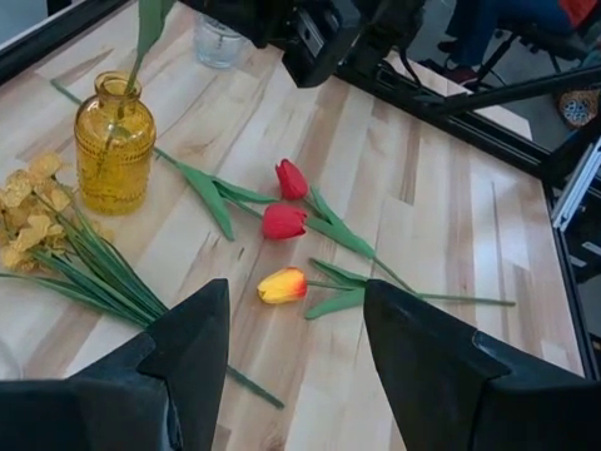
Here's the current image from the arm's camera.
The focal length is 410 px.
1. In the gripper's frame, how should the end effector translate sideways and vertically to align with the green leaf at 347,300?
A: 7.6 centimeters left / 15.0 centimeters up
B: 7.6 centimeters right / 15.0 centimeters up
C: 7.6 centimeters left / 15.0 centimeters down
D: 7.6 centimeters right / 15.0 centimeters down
D: 7.6 centimeters right / 15.0 centimeters down
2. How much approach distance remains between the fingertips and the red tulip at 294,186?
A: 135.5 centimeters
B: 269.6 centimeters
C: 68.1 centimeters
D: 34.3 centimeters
D: 34.3 centimeters
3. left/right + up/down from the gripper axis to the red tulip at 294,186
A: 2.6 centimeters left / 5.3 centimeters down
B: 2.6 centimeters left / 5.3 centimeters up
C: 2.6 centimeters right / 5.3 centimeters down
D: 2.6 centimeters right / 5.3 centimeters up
C: 2.6 centimeters right / 5.3 centimeters down
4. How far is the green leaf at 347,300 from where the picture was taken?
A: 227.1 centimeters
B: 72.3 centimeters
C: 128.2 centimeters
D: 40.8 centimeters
D: 40.8 centimeters
